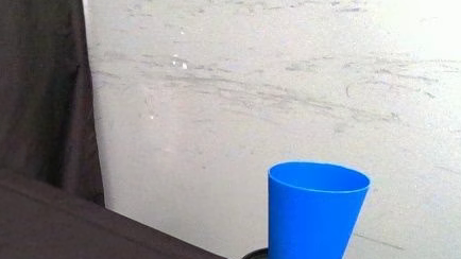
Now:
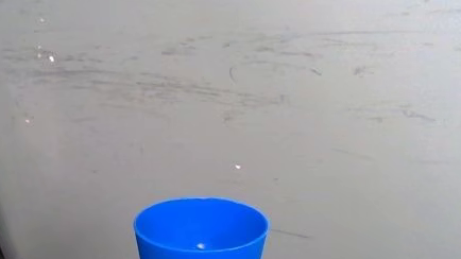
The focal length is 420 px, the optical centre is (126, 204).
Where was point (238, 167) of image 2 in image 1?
hidden
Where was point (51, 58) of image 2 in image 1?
[184, 66]
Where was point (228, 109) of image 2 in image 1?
[340, 122]
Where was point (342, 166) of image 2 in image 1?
[445, 183]
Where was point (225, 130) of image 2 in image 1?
[334, 140]
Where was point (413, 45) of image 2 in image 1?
out of view
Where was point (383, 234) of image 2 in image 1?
out of view
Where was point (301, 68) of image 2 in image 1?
[415, 90]
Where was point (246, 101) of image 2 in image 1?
[358, 116]
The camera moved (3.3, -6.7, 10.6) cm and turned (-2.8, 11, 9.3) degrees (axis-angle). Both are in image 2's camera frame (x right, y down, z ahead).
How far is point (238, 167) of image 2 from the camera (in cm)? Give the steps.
Match in image 1: hidden, so can't triangulate
Depth ~ 58.0 cm
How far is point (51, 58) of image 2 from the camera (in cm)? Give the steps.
Match in image 1: (184, 66)
Lens distortion: small
With the camera's turn undone = (184, 66) rotated by (2.8, -11, -9.3) degrees = (79, 42)
Parallax in x = 79 - 51 = 28 px
Pixels from centre = 79 - 126 = -47 px
Depth = (focal length * move right - pixels from centre * move ahead) / parallax = (420 * 3.3 - (-47) * 10.6) / 28 = (1386 - (-498.2)) / 28 = 1884.2 / 28 = 67.3 cm
